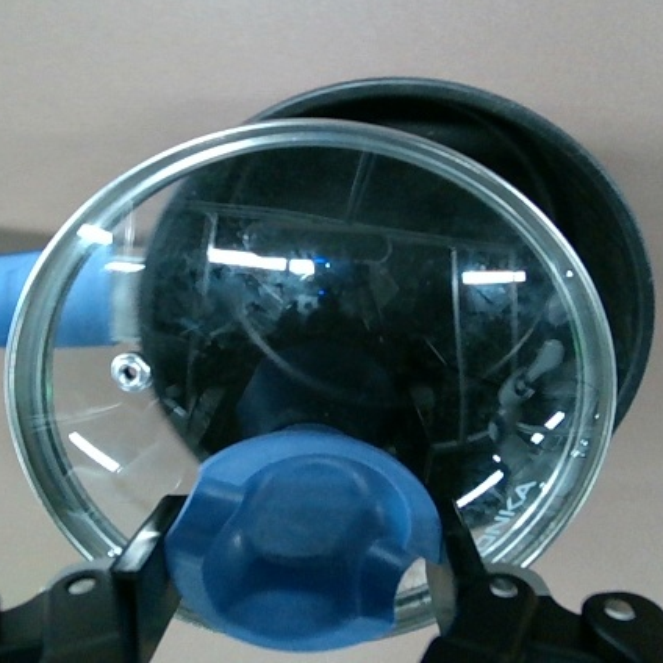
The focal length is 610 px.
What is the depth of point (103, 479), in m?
0.192
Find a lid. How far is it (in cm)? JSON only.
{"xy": [340, 275], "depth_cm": 17.1}
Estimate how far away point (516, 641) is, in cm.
9.6
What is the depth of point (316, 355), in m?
0.173
